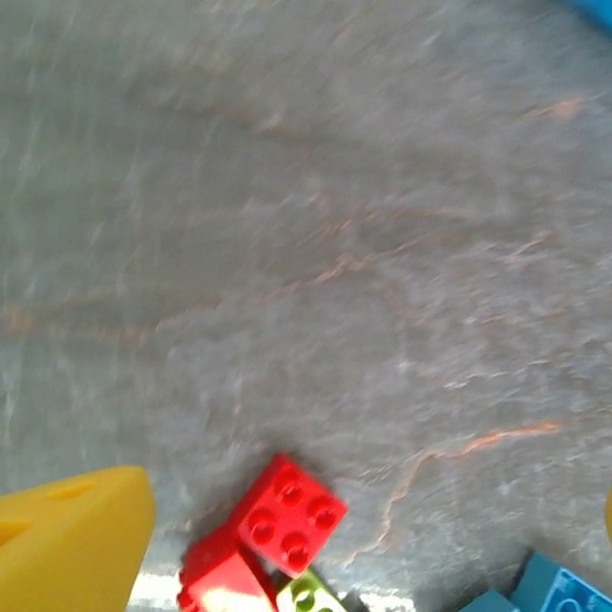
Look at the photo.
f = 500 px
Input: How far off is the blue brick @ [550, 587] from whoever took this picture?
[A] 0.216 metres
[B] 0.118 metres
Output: [A]
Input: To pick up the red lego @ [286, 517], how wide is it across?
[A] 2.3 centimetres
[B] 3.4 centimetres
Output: [B]
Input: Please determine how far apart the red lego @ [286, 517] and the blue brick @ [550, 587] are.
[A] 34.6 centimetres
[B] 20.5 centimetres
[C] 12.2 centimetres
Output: [C]
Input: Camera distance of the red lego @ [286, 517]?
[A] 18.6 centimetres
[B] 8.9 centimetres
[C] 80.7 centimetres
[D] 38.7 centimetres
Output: [A]
